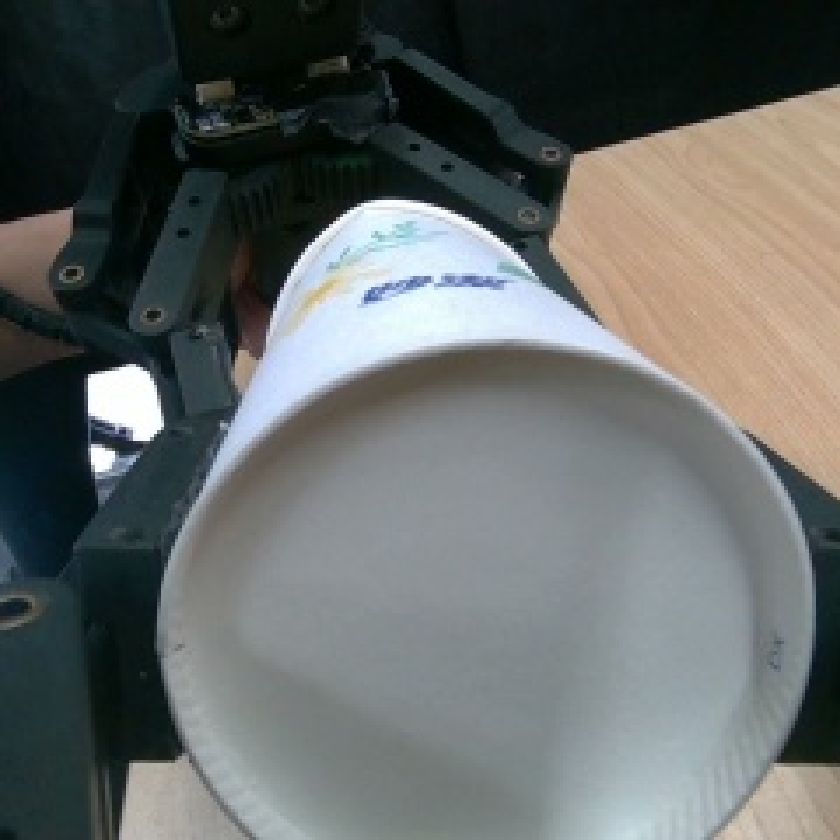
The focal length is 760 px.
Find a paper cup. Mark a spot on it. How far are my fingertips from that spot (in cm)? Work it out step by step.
Where the fingertips would meet: at (436, 463), depth ≈ 11.2 cm
Paper cup: at (488, 589), depth ≈ 6.9 cm
Forward = object depth − fingertip depth = 6.9 − 11.2 = -4.3 cm
Right of the fingertips ≈ 0.1 cm
Down from the fingertips ≈ 0.9 cm
Total distance = √(forward² + right² + down²) = √((-4.3)² + 0.1² + 0.9²) = 4.4 cm
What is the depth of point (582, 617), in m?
0.07
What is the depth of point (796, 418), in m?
0.29
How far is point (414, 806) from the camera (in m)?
0.07
